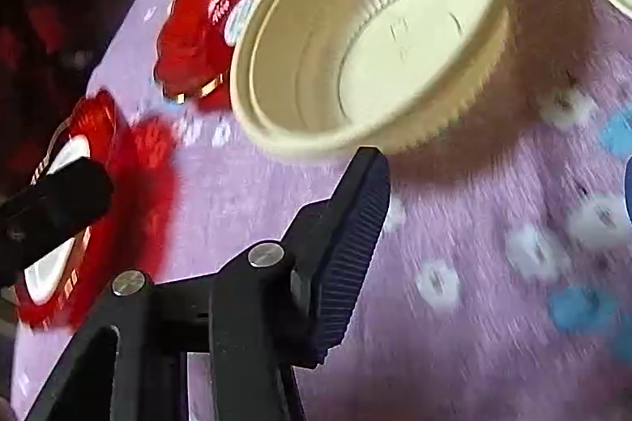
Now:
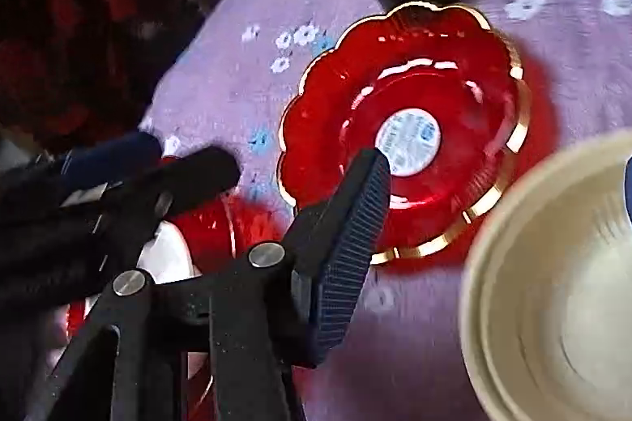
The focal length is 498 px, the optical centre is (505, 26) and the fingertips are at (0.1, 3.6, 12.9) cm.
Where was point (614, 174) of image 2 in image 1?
out of view
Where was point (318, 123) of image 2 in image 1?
[183, 34]
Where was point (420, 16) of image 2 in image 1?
out of view
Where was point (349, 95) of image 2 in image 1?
[205, 6]
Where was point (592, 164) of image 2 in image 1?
out of view
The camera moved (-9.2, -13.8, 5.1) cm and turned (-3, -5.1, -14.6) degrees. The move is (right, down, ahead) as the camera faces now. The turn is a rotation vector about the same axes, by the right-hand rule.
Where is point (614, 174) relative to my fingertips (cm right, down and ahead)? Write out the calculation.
In image 1: out of view, so can't triangulate
Depth by eye: about 20.6 cm
Right of the camera: about 4.7 cm
Down from the camera: about 6.4 cm
From the fingertips = (right, down, depth) - fingertips = (4.7, 6.4, 20.6) - (0.1, 3.6, 12.9) = (4.6, 2.8, 7.7) cm
Is that point where the fingertips would close? no
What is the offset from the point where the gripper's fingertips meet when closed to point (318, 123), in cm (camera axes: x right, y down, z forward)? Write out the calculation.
In image 1: (183, 34)
Lens distortion: too large to triangulate
Depth by eye: about 30.5 cm
Right of the camera: about -12.2 cm
Down from the camera: about 6.3 cm
From the fingertips = (right, down, depth) - fingertips = (-12.2, 6.3, 30.5) - (0.1, 3.6, 12.9) = (-12.3, 2.7, 17.6) cm
Is that point where the fingertips would close? no
